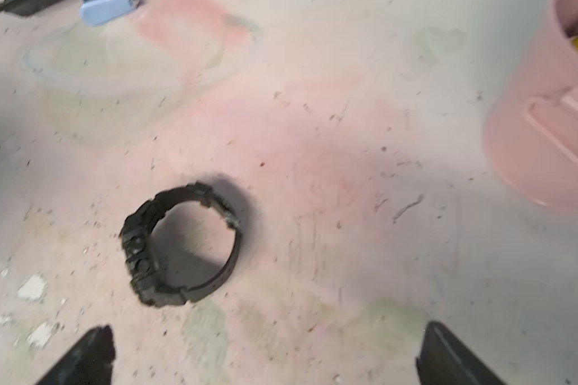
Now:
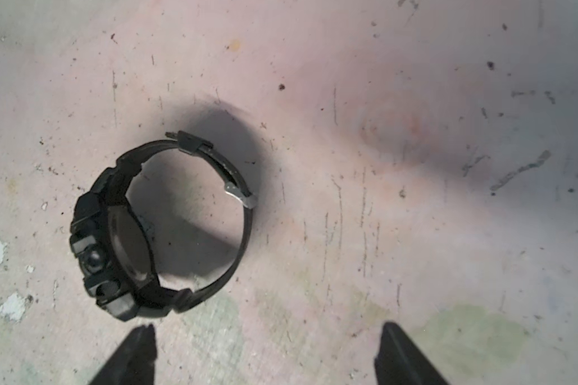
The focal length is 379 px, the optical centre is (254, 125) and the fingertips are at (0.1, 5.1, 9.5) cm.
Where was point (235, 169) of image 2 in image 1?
[230, 205]
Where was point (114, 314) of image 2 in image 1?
[142, 296]
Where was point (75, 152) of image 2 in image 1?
[116, 211]
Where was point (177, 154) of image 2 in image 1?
[191, 205]
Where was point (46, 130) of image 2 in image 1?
[98, 197]
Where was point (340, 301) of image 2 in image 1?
[300, 303]
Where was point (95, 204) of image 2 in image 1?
[139, 220]
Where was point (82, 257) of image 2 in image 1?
[129, 243]
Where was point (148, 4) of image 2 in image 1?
[181, 120]
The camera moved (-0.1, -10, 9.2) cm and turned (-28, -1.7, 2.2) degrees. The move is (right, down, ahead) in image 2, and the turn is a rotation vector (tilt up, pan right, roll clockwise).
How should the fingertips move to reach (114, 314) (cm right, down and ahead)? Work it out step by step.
Match in image 1: (142, 296)
Lens distortion: small
With the camera's turn undone = (142, 296) rotated by (28, 1.7, -2.2) degrees = (166, 103)
Shift in y = 103 − 314 = -211 px
Pixels from centre = 103 − 125 = -22 px
Depth = (focal length × move down − pixels from centre × move ahead) / shift = (379 × (-10) − (-22) × 9.2) / (-211) = (-3790 − (-202.4)) / (-211) = -3587.6 / (-211) = 17.0 cm
Right of the camera ≈ -6.3 cm
Down from the camera ≈ 7.9 cm
Offset = (right, down, depth) − fingertips = (-6.3, 7.9, 17.0) − (0.1, 5.1, 9.5) = (-6.4, 2.8, 7.5) cm
Is that point where the fingertips would close? no
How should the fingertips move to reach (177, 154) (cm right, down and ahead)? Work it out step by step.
Match in image 1: (191, 205)
Lens distortion: small
With the camera's turn undone = (191, 205) rotated by (28, 1.7, -2.2) degrees = (201, 18)
Shift in y = 18 − 154 = -136 px
Pixels from centre = 18 − 125 = -107 px
Depth = (focal length × move down − pixels from centre × move ahead) / shift = (379 × (-10) − (-107) × 9.2) / (-136) = (-3790 − (-984.4)) / (-136) = -2805.6 / (-136) = 20.6 cm
Right of the camera = (x − centre x) × depth / focal length = (177 − 254) × 20.6 / 379 = -4.2 cm
Down from the camera = (y − centre y) × depth / focal length = (154 − 125) × 20.6 / 379 = 1.6 cm
Offset = (right, down, depth) − fingertips = (-4.2, 1.6, 20.6) − (0.1, 5.1, 9.5) = (-4.3, -3.5, 11.1) cm
Is that point where the fingertips would close? no
